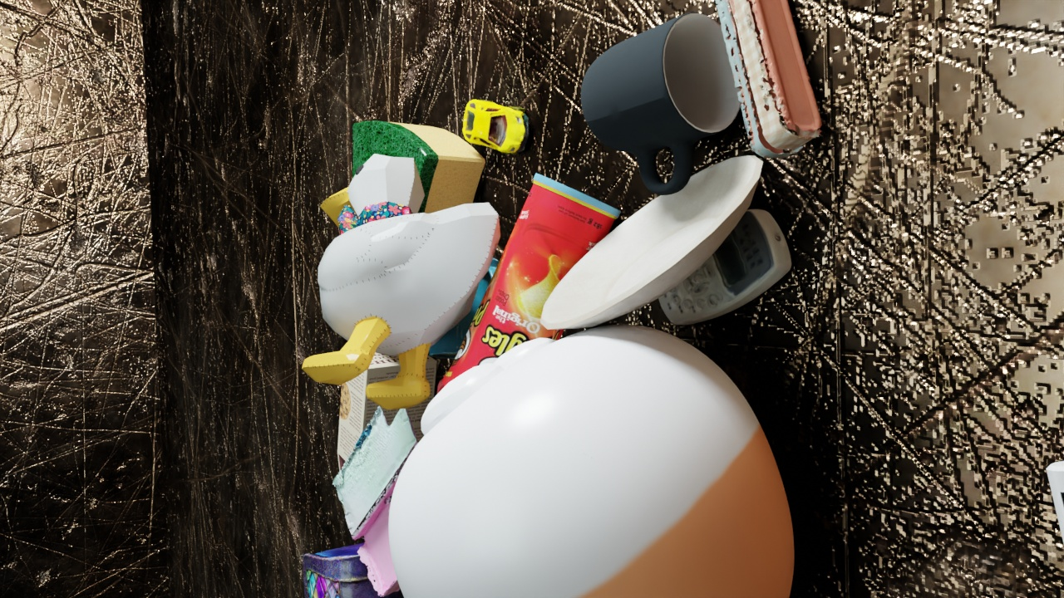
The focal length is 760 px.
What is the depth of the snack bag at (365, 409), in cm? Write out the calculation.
Opposite edges: (435, 360), (338, 467)
True size ≈ 18.4 cm
Size in the image = √((435 − 338)² + (467 − 360)²) = 144 px
Distance = focal length × true size ÷ size in the image = 760 × 18.4 ÷ 144 = 97.1 cm
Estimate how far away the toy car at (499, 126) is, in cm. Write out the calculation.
Opposite edges: (462, 118), (528, 135)
True size ≈ 7.1 cm
Size in the image = √((528 − 462)² + (135 − 118)²) = 68 px
Distance = focal length × true size ÷ size in the image = 760 × 7.1 ÷ 68 = 79.4 cm
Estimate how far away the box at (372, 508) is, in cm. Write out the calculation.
Opposite edges: (403, 408), (379, 596)
True size ≈ 21.3 cm
Size in the image = √((403 − 379)² + (596 − 408)²) = 190 px
Distance = focal length × true size ÷ size in the image = 760 × 21.3 ÷ 190 = 85.2 cm
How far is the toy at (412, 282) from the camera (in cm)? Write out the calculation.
Opposite edges: (412, 159), (322, 383)
True size ≈ 23.0 cm
Size in the image = √((412 − 322)² + (383 − 159)²) = 241 px
Distance = focal length × true size ÷ size in the image = 760 × 23.0 ÷ 241 = 72.5 cm
